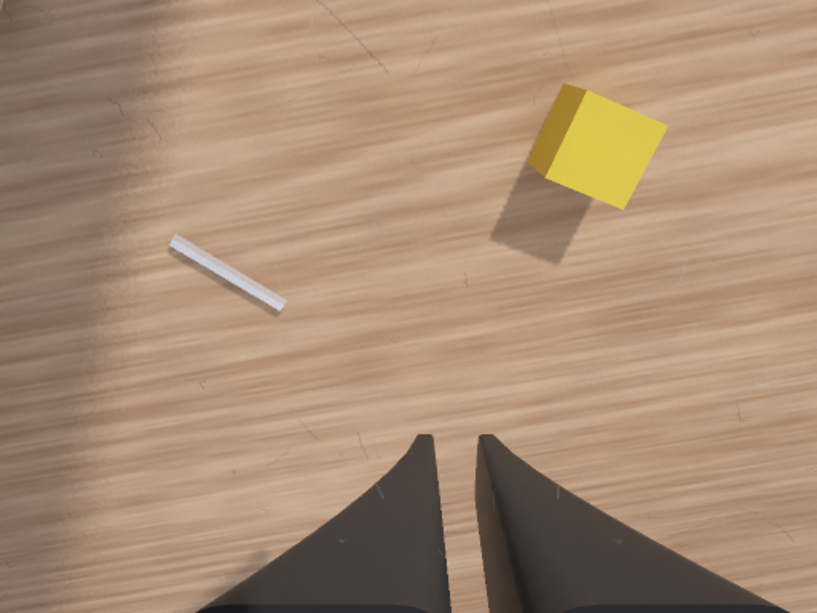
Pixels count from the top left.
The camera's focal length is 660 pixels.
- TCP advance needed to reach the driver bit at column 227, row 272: 0.101 m.
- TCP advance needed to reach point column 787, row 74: 0.109 m.
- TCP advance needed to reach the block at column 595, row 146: 0.083 m.
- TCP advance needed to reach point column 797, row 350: 0.109 m.
